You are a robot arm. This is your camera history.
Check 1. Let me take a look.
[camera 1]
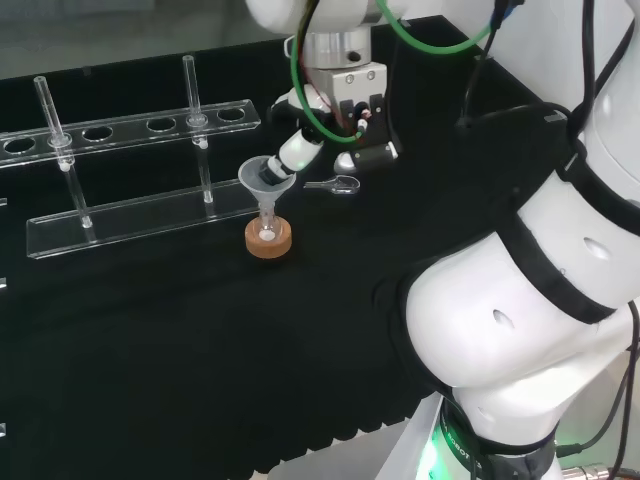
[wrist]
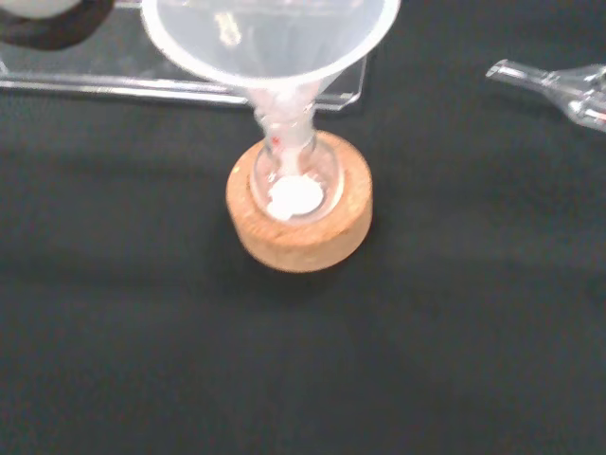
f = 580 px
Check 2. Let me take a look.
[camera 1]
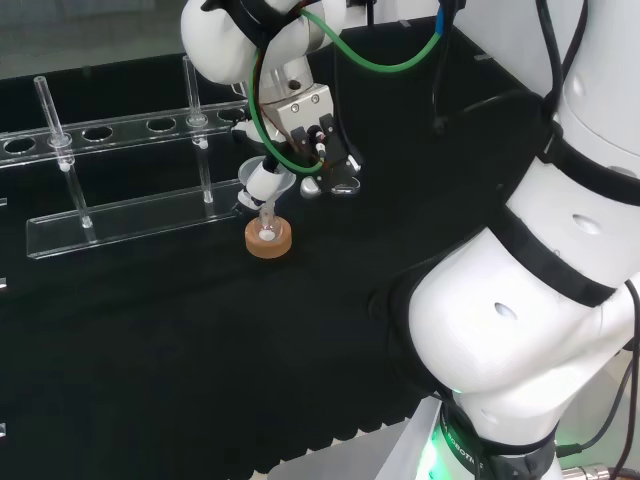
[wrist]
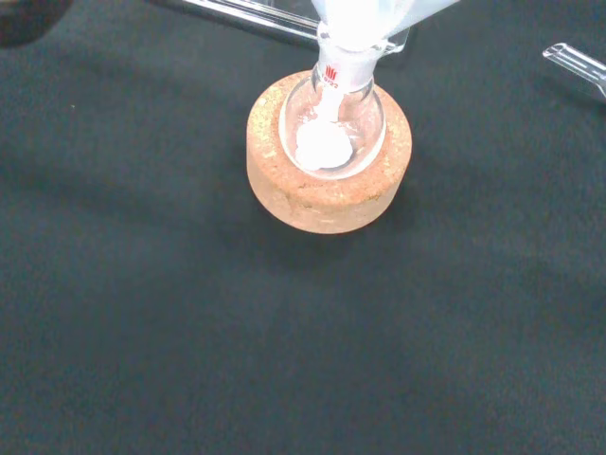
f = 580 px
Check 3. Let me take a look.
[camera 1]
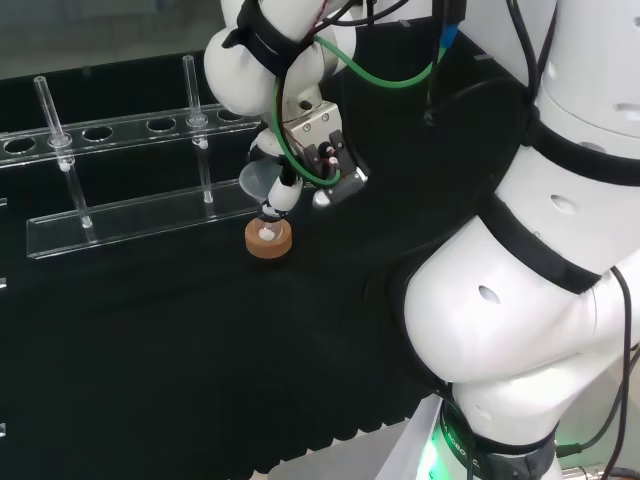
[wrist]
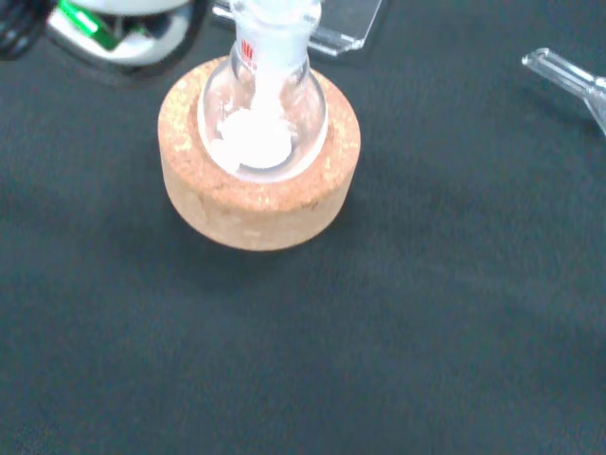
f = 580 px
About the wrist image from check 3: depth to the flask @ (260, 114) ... 206 millimetres.
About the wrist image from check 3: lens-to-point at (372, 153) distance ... 263 millimetres.
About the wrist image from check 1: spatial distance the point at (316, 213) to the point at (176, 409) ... 118 millimetres.
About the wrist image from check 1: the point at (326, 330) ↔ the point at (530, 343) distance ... 100 millimetres.
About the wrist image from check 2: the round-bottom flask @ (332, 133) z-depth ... 255 millimetres.
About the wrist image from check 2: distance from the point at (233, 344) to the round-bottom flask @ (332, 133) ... 102 millimetres.
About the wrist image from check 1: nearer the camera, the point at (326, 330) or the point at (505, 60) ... The point at (326, 330).
